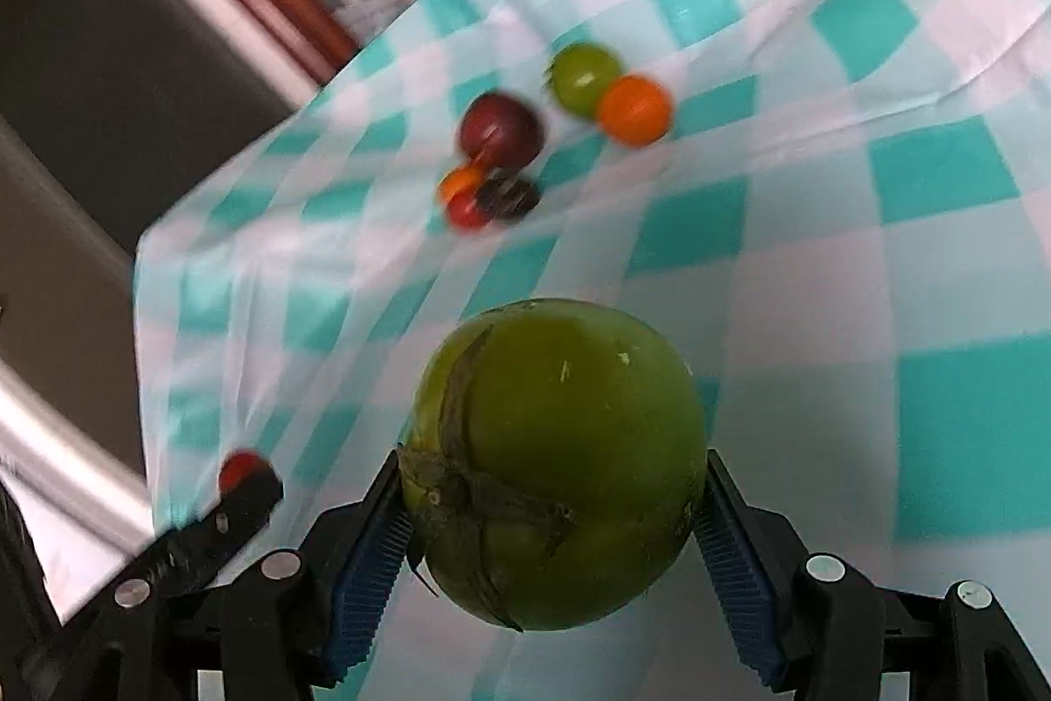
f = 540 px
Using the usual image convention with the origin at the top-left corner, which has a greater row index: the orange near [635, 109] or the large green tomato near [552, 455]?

the large green tomato

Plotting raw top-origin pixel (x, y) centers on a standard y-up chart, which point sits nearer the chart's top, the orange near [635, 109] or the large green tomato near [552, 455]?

the large green tomato

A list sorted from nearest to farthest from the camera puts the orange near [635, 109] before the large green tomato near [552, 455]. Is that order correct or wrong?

wrong

